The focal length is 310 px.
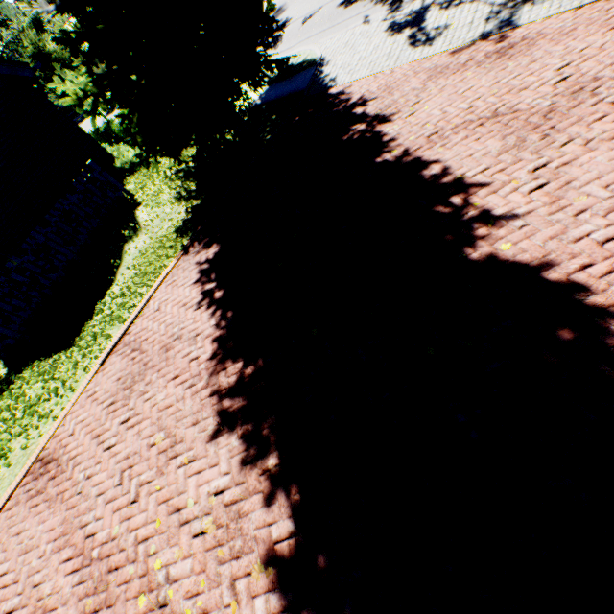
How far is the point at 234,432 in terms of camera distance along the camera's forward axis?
4.01m

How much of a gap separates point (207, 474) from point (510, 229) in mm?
4868

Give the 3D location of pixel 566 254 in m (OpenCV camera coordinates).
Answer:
(2.82, -0.57, 3.33)

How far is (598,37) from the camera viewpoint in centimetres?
524

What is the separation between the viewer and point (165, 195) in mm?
9906

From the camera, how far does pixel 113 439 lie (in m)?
5.01

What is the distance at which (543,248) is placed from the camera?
3.49 metres

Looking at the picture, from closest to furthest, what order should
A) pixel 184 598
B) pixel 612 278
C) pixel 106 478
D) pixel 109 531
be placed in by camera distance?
pixel 612 278, pixel 184 598, pixel 109 531, pixel 106 478

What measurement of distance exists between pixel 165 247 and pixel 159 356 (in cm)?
395

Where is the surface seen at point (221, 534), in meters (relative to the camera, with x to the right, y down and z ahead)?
(-0.94, 2.49, 3.35)

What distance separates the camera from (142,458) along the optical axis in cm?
450

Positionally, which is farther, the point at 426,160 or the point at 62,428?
the point at 62,428

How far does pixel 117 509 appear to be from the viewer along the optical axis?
4219 millimetres

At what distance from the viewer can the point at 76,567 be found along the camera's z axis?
4.05m

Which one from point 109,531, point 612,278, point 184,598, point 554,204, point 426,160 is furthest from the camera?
point 426,160

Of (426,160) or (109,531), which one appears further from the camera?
(426,160)

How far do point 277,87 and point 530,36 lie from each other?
8.32m

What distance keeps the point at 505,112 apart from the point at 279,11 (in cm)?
1870

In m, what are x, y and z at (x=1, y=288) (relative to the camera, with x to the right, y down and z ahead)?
(-8.16, -0.50, 8.20)

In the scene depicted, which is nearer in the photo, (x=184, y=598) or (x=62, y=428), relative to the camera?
(x=184, y=598)

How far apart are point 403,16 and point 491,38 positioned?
402cm

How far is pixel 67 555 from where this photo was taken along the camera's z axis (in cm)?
422

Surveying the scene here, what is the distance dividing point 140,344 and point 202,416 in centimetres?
273
